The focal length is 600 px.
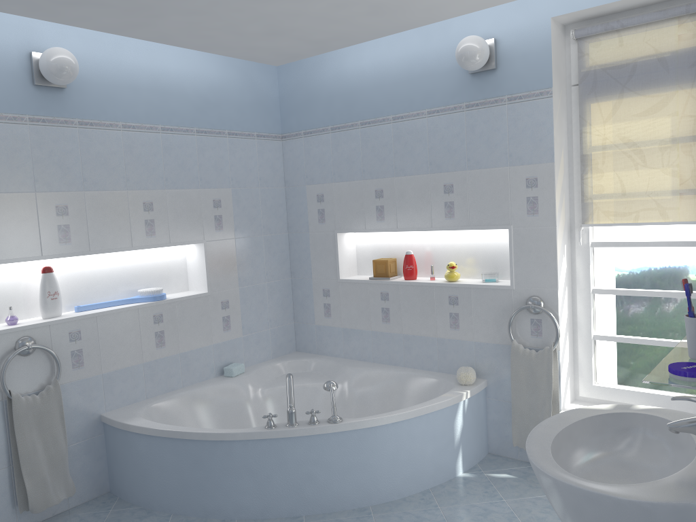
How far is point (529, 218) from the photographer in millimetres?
3255

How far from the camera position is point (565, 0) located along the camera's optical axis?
302cm

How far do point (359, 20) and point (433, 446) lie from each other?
2.20 meters

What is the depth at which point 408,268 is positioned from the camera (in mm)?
3851

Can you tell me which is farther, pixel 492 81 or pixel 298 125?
pixel 298 125

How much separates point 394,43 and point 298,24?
3.04 ft

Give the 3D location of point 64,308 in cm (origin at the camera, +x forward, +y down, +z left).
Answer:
(334, 27, 157)

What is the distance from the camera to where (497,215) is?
3.37m

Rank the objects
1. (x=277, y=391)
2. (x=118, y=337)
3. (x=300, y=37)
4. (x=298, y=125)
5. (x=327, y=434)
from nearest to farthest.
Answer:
(x=327, y=434), (x=300, y=37), (x=118, y=337), (x=277, y=391), (x=298, y=125)

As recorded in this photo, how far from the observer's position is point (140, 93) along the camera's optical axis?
137 inches

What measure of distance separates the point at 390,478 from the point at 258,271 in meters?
1.75

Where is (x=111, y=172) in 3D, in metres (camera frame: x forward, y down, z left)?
(3.34, -0.49, 1.31)

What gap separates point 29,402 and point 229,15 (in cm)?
209

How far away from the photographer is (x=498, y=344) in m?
3.45

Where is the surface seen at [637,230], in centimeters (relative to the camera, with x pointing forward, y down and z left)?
(311, -16, -149)

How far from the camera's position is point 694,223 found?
2917 mm

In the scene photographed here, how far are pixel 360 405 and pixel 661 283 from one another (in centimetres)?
187

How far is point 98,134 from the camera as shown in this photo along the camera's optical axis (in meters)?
3.29

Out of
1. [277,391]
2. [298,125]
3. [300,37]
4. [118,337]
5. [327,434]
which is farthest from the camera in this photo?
[298,125]

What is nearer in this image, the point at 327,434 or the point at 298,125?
the point at 327,434

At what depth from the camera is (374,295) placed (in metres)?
3.98

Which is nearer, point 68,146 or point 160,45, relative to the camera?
point 68,146

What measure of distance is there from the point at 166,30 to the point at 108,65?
0.61 meters
